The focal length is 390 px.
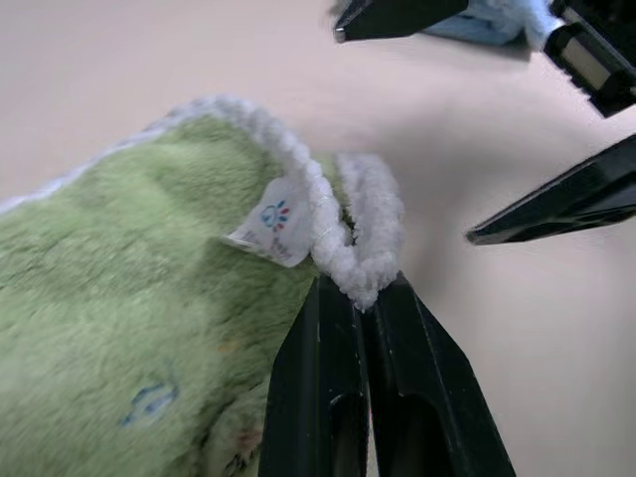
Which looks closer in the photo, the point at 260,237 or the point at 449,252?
the point at 260,237

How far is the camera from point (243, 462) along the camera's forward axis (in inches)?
3.65

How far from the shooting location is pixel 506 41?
31.5 centimetres

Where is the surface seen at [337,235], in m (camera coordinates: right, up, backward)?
(0.004, 0.001, -0.090)

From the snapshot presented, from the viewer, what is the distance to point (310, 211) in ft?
0.332

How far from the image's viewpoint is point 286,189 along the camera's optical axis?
11.3cm

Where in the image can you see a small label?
(270, 221)

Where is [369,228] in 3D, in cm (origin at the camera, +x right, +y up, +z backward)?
(1.2, 0.3, -9.0)

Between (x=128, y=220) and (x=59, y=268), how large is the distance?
0.075 feet

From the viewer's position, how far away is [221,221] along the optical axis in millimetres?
123

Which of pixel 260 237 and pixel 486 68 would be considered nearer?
pixel 260 237

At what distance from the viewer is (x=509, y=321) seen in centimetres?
16.0

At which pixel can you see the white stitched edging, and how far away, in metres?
(353, 261), 0.081 metres

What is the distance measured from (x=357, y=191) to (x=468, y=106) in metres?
0.190

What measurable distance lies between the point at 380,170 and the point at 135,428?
94mm

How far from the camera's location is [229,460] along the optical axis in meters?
0.094

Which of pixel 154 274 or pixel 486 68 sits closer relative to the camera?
pixel 154 274

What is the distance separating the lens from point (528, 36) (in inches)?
11.88

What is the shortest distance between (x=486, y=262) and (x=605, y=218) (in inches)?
2.97
